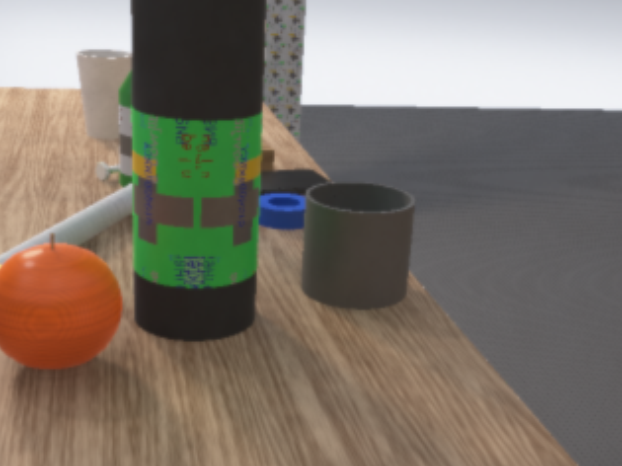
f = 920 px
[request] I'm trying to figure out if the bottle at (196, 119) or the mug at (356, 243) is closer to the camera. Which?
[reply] the bottle
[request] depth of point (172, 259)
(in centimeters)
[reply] ~62.4cm
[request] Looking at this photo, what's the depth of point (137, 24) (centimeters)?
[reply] ~59.2cm
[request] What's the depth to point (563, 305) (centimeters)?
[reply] ~277.5cm
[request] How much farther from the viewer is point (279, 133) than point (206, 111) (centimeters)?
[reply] ~68.2cm
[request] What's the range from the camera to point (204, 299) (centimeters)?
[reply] ~63.3cm
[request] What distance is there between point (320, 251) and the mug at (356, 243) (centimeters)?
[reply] ~3.1cm
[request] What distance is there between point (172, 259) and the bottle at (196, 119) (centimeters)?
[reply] ~9.8cm
